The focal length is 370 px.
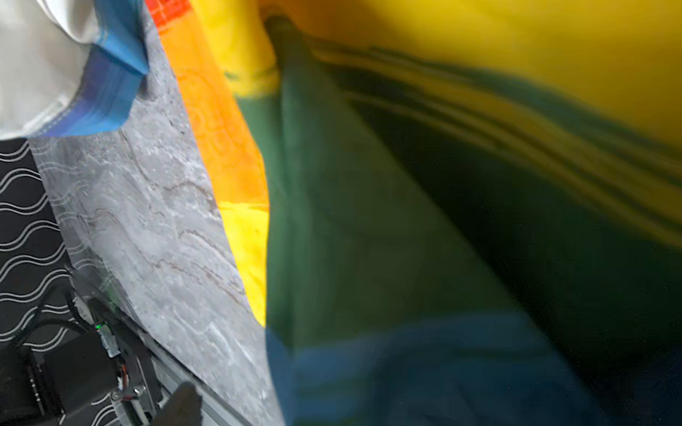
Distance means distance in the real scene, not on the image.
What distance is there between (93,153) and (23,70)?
153 millimetres

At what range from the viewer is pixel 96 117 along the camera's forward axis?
0.14 m

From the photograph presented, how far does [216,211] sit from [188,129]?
0.03 metres

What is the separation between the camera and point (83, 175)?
0.29 m

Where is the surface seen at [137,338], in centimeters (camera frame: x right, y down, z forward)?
(-18.3, 10.5, 31.6)

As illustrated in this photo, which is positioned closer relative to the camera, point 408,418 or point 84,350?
point 408,418

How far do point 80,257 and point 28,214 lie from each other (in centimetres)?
19.7

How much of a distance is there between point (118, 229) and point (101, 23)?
18.4 centimetres

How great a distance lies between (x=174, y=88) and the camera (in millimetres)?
136

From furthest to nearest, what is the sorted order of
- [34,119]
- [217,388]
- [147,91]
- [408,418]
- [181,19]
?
[217,388], [147,91], [34,119], [181,19], [408,418]

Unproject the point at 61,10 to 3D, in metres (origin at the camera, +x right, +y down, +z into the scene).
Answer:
(-0.090, -0.061, 0.106)

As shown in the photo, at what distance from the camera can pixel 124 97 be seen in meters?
0.14

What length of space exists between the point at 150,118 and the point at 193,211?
0.153 feet

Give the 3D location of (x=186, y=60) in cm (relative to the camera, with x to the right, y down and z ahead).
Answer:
(-4.7, -4.3, 10.4)

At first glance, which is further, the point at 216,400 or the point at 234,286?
the point at 216,400

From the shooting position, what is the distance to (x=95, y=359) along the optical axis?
1.112ft

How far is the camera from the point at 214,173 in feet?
0.40

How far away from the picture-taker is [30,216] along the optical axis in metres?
0.54

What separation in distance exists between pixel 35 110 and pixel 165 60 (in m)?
0.05

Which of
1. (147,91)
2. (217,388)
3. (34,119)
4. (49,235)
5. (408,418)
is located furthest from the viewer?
(49,235)

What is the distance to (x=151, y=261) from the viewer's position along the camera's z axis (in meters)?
0.23

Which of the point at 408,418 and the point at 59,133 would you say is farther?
the point at 59,133

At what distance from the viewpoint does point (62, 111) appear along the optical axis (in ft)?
0.41
